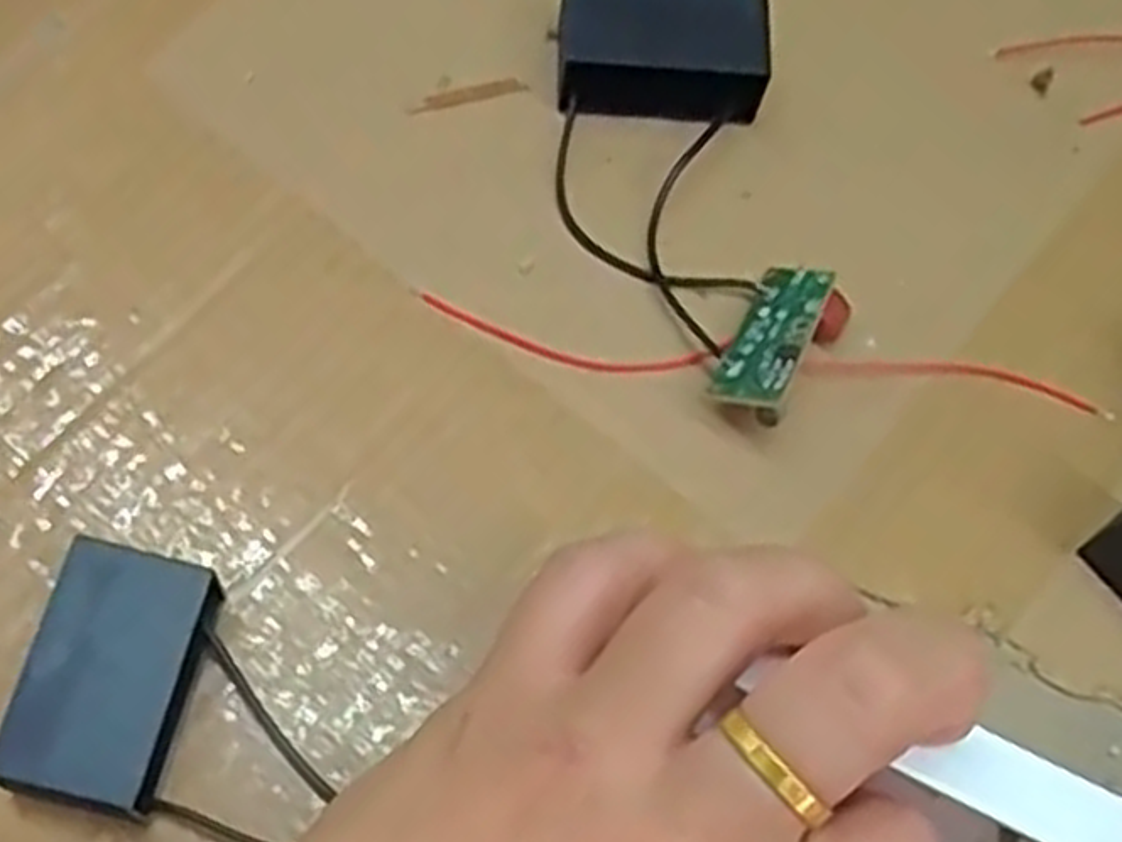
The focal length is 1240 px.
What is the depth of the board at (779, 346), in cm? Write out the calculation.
Opposite edges: (828, 270), (761, 422)
Physical size: about 3.6 cm
Size in pixels = sqrt((828 - 761)^2 + (422 - 270)^2) = 166 px
Distance from the camera = focal length * physical size / size in pixels = 1240 * 3.6 / 166 = 26.9 cm
